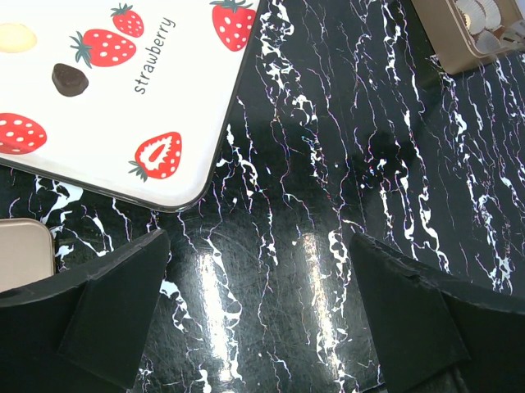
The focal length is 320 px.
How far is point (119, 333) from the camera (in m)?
0.10
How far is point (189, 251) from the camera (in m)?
0.35
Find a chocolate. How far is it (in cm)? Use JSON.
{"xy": [70, 81], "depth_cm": 33.0}
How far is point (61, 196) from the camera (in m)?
0.31
